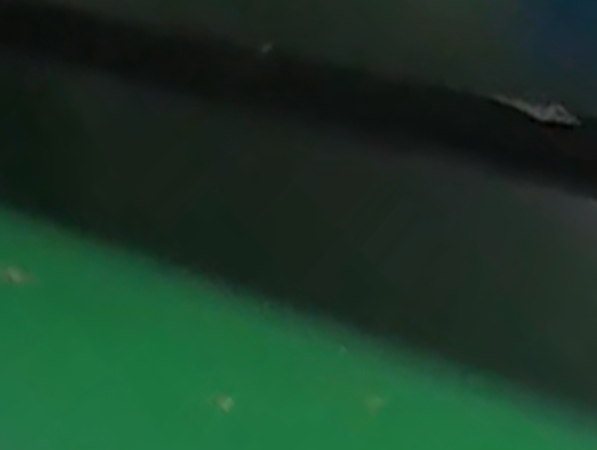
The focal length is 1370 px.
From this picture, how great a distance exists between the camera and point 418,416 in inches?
20.18

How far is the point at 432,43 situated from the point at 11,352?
1.863 feet

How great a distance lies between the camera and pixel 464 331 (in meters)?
0.722

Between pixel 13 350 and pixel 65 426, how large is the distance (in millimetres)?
58

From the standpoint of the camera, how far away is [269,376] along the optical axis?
1.720 ft

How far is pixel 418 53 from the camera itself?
101.4 cm

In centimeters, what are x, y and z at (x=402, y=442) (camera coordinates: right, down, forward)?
(3.6, 7.7, 49.4)

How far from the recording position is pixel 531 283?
0.720 metres

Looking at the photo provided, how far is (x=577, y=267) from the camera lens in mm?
718

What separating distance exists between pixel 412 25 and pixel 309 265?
0.356 meters

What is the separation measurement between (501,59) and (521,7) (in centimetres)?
4.4

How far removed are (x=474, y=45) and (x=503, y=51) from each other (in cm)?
2.1

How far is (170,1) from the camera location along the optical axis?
0.942m

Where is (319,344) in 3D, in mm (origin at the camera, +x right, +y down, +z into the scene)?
(8, 48, 560)

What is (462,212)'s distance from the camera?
0.695 metres

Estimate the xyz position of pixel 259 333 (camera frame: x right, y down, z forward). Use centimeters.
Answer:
(-1.6, 4.4, 55.9)

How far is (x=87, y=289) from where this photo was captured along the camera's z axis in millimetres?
570
